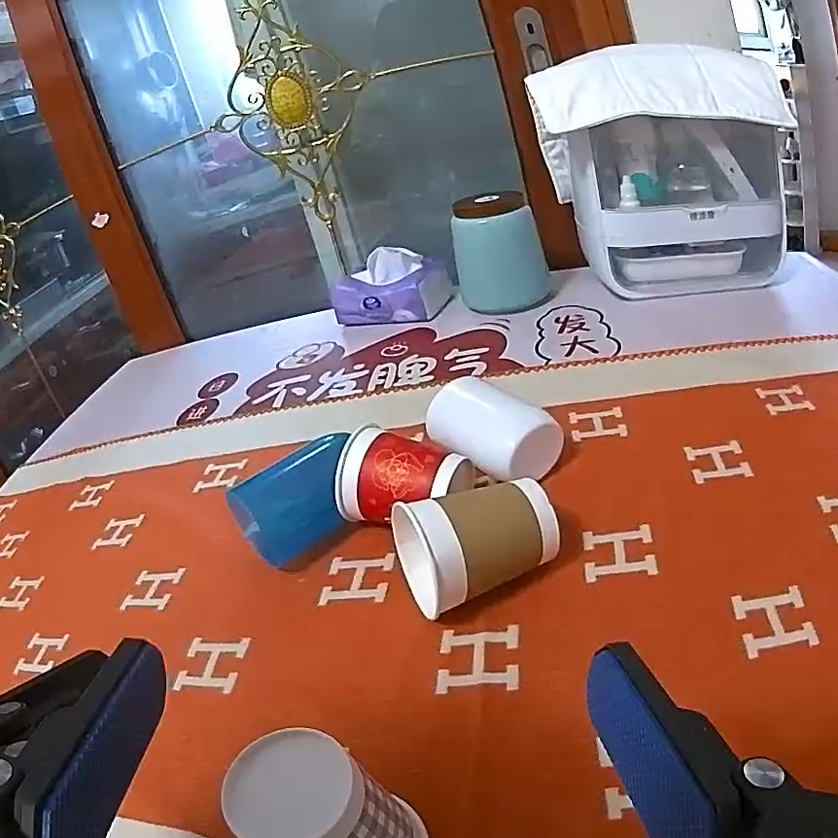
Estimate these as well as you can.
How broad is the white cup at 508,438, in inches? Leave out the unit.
2.2
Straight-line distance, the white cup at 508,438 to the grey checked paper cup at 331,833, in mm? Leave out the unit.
290
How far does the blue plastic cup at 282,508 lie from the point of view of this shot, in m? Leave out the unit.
0.412
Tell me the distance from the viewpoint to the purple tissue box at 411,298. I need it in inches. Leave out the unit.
28.8
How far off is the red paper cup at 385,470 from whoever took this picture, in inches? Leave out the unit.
15.8
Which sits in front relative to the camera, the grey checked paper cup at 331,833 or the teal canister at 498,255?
grey checked paper cup
